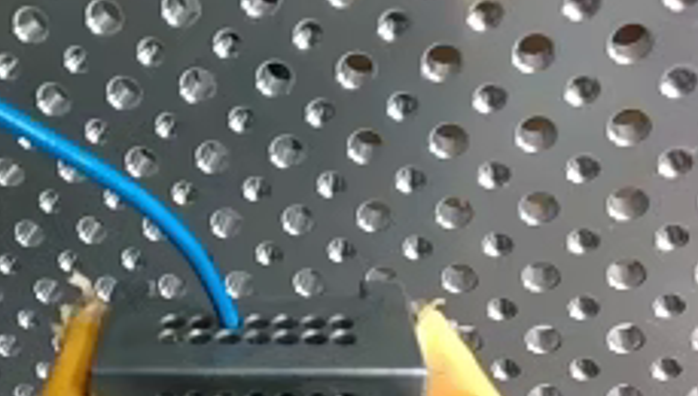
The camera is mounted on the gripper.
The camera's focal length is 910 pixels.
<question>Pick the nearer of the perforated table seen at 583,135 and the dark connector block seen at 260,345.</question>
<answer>dark connector block</answer>
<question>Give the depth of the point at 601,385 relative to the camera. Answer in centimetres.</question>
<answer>25.7</answer>
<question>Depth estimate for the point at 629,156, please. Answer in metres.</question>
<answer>0.224</answer>
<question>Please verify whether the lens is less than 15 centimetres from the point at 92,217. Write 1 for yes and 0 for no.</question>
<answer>0</answer>
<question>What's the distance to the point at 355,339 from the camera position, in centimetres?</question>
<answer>11.8</answer>
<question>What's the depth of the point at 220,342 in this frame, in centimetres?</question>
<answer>11.7</answer>
